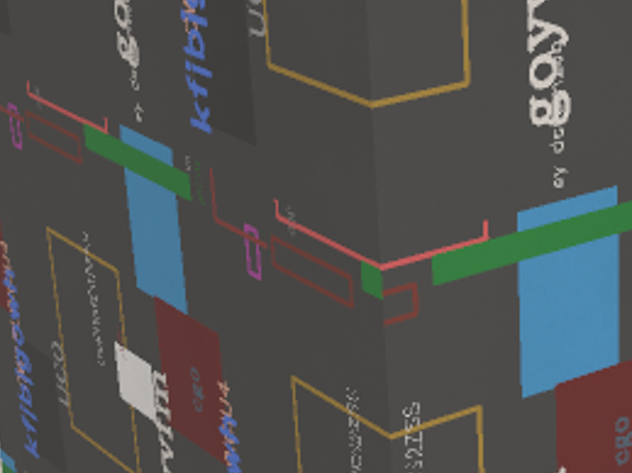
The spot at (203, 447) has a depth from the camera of 382 millimetres.
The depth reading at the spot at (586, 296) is 332 millimetres.
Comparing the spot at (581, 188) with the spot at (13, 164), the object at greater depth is the spot at (13, 164).
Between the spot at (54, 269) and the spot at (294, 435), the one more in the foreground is the spot at (294, 435).
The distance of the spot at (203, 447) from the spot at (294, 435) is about 39 millimetres.
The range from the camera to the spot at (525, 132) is 316 millimetres.
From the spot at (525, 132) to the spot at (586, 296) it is 33 millimetres.
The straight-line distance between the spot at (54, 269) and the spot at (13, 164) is 25 millimetres.
